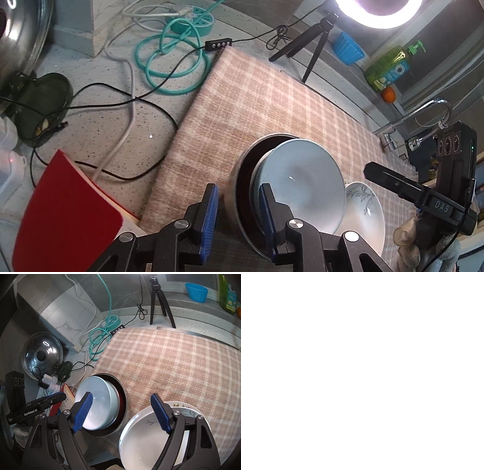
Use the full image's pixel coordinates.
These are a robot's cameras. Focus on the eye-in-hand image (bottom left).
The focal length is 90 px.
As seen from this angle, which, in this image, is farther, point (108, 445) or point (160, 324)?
point (160, 324)

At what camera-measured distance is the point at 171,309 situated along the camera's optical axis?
295mm

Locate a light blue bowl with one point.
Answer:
(96, 403)

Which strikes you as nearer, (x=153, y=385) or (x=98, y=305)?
(x=153, y=385)

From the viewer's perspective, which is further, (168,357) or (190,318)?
(190,318)

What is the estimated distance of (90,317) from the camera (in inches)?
18.94

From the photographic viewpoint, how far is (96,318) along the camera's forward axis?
20.04 inches

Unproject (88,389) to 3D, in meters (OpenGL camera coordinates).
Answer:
(-0.070, -0.043, -0.188)

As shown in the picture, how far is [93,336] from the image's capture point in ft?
1.591

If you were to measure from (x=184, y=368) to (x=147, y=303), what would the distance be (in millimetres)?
342

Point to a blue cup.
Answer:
(196, 292)

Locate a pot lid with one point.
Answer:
(40, 355)

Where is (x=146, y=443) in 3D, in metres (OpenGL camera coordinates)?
(0.054, -0.158, -0.148)

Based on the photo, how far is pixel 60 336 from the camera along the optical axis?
1.325ft

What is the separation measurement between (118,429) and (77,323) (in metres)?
0.518

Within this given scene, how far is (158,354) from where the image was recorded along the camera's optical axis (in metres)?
0.244

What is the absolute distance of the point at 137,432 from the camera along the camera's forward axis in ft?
0.502

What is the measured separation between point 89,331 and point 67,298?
24.3 cm

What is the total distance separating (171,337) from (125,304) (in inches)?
12.37

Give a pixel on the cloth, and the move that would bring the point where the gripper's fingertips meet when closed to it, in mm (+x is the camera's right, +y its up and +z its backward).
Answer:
[173, 367], offset (131, 41, -80)

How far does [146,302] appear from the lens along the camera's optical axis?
33.8 cm
